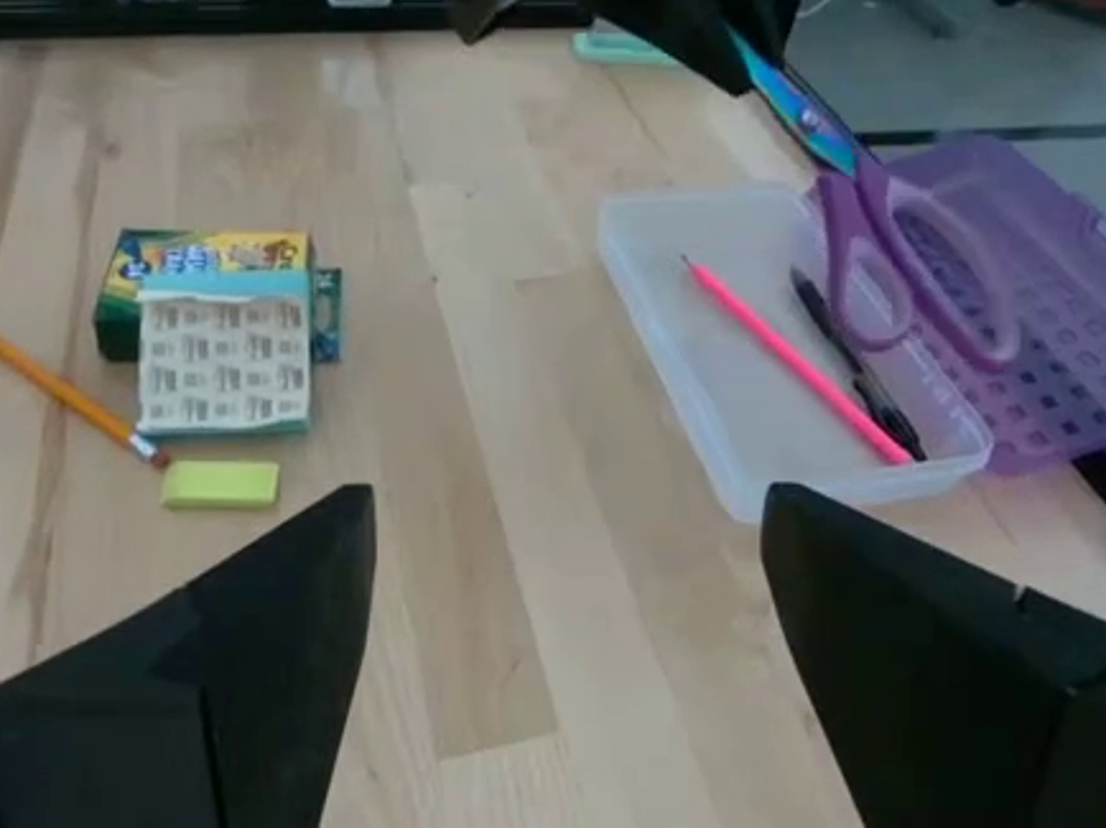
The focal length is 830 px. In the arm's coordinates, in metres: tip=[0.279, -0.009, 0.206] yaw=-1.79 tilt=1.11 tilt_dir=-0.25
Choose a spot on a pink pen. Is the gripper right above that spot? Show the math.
Pink pen: at (788, 357)
Where the gripper would land: below the picture
Offset right in the picture ≈ 0.163 m
Offset up in the picture ≈ 0.247 m
Picture right, in the arm's axes = (cos(yaw), sin(yaw)) = (cos(-1.79), sin(-1.79)) = (-0.217, -0.976)
Picture up, in the arm's axes = (-sin(yaw), cos(yaw)) = (0.976, -0.217)
Move = offset right × picture right + offset up × picture up = 0.163 × (-0.217, -0.976) + 0.247 × (0.976, -0.217) = (0.206, -0.213) m
Target = tip + move = (0.279, -0.009) + (0.206, -0.213) = (0.485, -0.222) m
Length of the move = √(0.206² + (-0.213)²) = 0.296 m
Lined up (within 0.02 m)? 0.296 ≥ 0.02, so no
